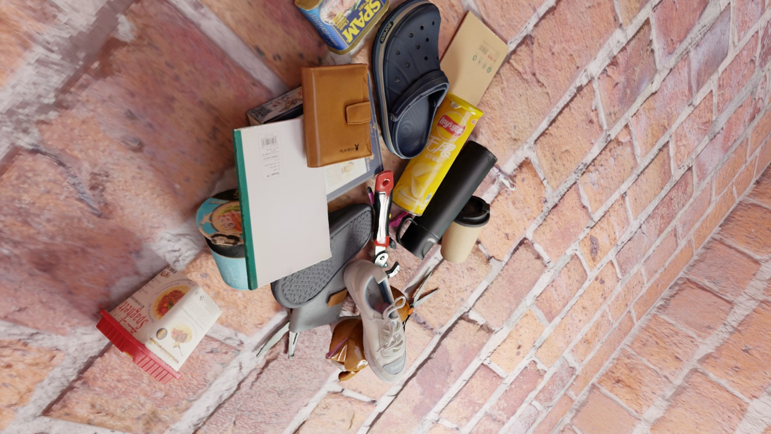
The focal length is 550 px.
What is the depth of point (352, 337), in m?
1.00
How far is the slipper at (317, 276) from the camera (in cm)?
89.6
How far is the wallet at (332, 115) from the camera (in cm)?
74.8
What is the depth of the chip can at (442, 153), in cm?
96.9
